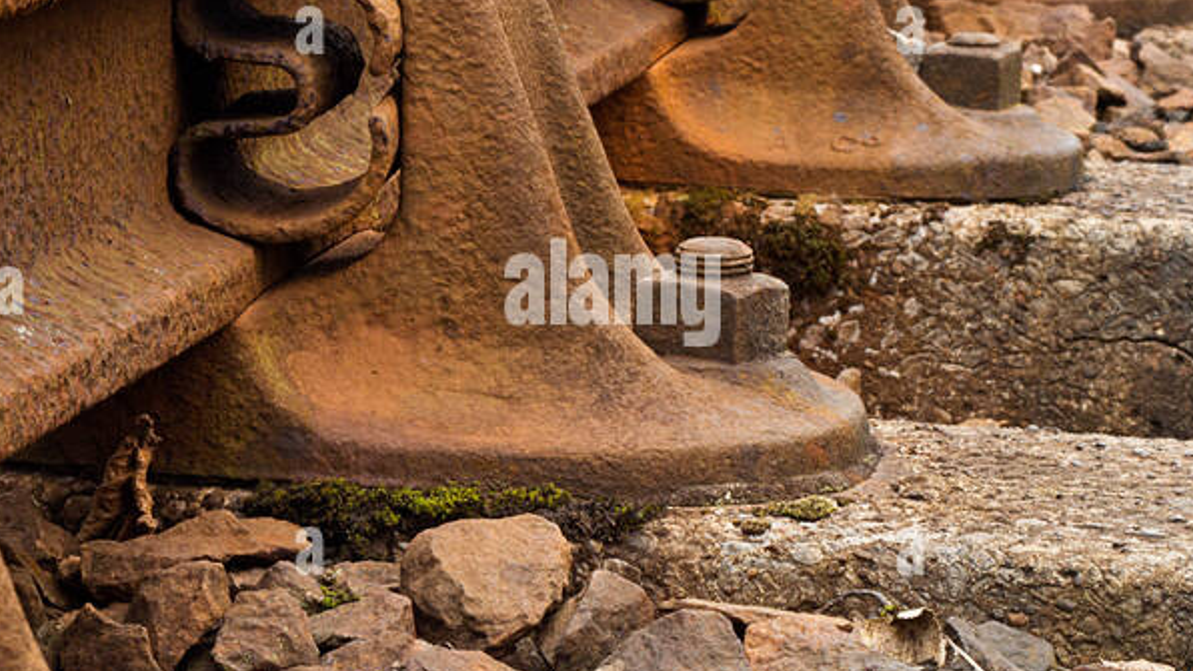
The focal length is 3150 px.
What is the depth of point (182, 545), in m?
2.857
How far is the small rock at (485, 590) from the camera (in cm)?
281.2
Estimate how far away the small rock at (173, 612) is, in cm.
271.3
